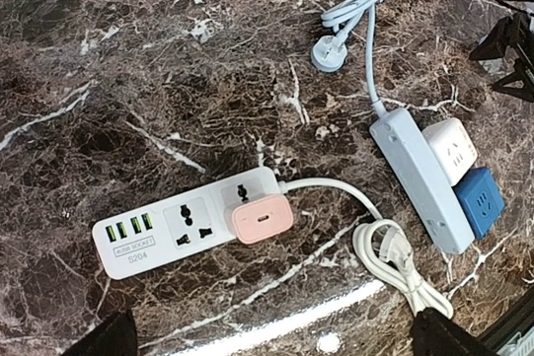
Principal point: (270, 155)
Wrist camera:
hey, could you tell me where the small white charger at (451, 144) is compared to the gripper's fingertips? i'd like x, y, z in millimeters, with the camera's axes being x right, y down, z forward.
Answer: (186, -65, 227)
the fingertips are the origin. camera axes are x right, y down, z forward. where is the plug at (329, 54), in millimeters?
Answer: (58, -157, 242)
